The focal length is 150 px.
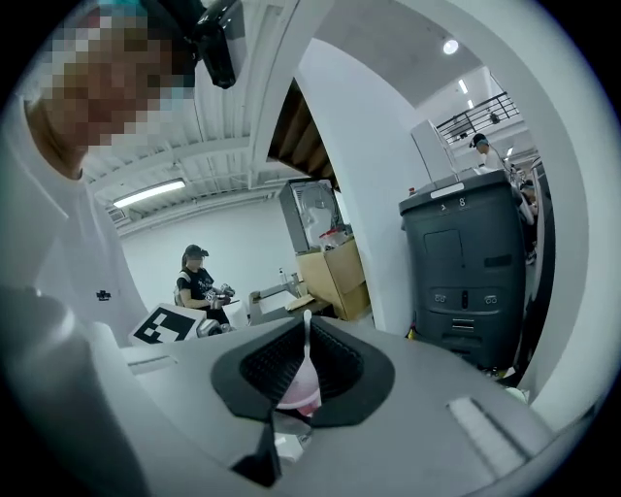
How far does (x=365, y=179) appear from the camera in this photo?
778 mm

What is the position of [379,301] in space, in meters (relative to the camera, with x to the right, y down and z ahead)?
(0.403, 0.318, 0.771)

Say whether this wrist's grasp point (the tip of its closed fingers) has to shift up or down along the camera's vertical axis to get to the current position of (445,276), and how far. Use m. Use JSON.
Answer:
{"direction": "down", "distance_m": 0.075}

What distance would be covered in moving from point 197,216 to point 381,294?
3.492 meters

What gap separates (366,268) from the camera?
0.809 meters

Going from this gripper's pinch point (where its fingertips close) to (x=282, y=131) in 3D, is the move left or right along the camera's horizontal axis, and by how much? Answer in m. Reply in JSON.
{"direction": "left", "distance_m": 0.341}

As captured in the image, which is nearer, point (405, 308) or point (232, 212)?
point (405, 308)

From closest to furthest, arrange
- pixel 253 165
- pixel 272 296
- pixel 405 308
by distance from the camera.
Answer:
pixel 405 308
pixel 272 296
pixel 253 165

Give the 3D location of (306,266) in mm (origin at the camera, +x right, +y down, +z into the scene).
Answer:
(-31, 148, 1074)

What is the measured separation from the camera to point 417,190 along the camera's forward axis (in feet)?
1.980

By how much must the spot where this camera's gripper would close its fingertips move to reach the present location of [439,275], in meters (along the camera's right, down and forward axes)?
(0.578, 0.074, 0.413)

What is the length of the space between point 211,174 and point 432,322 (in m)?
3.139

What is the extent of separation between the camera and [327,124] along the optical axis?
2.343ft

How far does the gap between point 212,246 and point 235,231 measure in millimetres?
564

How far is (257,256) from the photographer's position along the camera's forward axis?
303.2cm

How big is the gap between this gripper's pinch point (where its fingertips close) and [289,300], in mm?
1134

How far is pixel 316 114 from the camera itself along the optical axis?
0.748 m

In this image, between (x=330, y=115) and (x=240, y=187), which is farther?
(x=240, y=187)

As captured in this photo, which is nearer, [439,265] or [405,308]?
[439,265]

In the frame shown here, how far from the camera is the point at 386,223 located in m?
0.818

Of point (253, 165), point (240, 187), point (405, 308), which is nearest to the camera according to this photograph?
point (405, 308)

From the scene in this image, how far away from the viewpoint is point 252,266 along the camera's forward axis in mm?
2981

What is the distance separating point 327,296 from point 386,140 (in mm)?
1262

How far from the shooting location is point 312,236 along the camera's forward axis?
1.553 metres

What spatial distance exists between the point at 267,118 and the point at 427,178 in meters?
1.751

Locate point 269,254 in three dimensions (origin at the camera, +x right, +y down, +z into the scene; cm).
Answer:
(-89.3, 18.1, 311.4)

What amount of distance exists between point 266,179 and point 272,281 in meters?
2.093
